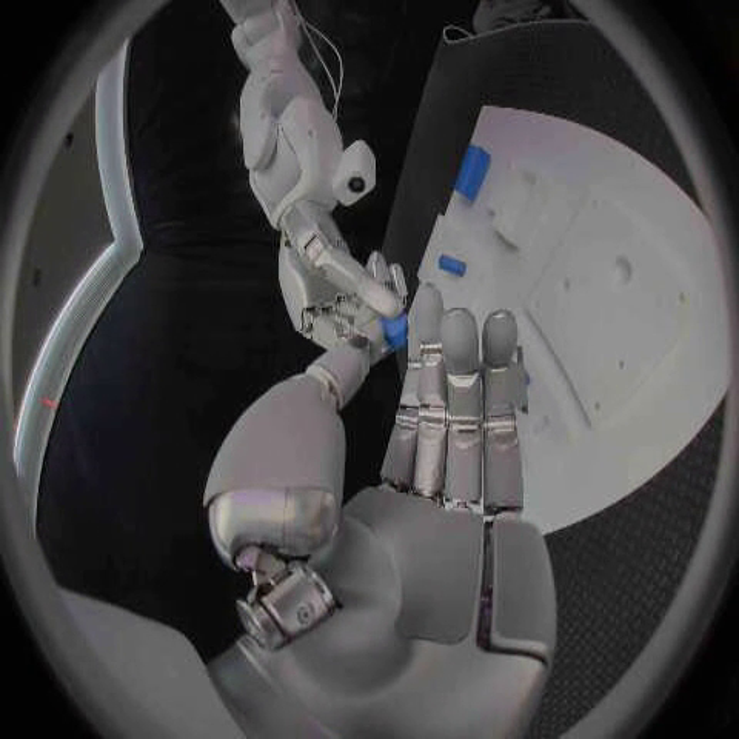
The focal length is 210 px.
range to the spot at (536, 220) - 5.9 in
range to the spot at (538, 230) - 5.9 in
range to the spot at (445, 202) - 12.4 in
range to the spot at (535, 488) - 5.8 in
